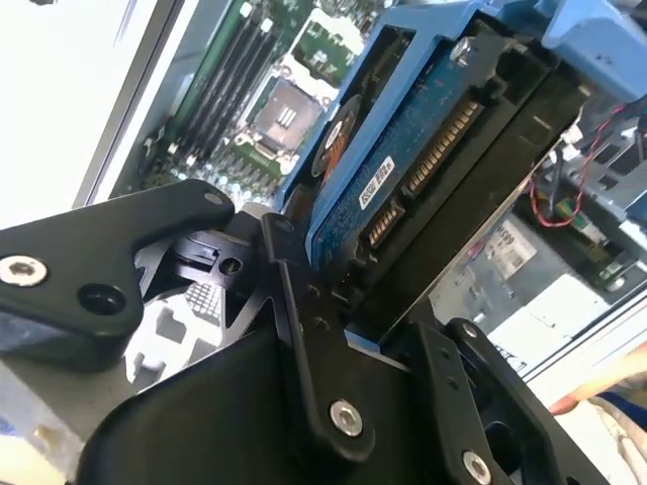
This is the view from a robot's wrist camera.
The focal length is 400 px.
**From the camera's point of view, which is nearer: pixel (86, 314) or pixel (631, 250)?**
Pixel (86, 314)

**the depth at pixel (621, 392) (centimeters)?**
Around 110.3 centimetres

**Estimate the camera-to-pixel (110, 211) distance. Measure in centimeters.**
Around 8.5 centimetres

